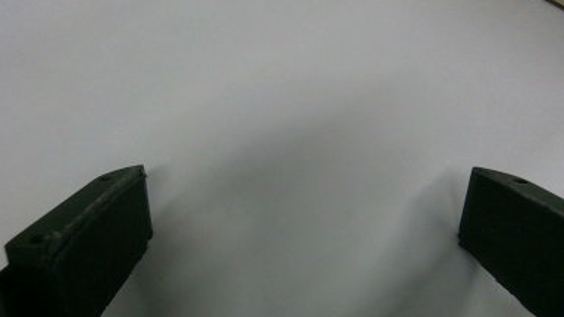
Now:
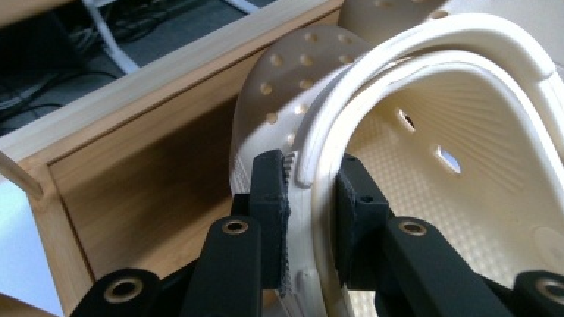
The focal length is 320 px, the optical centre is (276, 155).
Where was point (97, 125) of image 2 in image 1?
out of view
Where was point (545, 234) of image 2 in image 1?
out of view
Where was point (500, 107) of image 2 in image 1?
out of view
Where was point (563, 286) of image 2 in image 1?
on the gripper
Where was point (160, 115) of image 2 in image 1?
out of view
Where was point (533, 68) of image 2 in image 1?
out of view
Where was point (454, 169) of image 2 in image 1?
out of view
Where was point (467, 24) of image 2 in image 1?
out of view
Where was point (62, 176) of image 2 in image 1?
out of view
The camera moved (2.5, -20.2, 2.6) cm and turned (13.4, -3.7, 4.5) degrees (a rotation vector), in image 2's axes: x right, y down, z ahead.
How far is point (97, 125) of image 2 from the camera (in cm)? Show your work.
Same point in image 1: out of view, so can't triangulate
Estimated depth ≈ 29.4 cm
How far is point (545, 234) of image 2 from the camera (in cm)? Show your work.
Same point in image 1: out of view, so can't triangulate
Estimated depth ≈ 11.3 cm
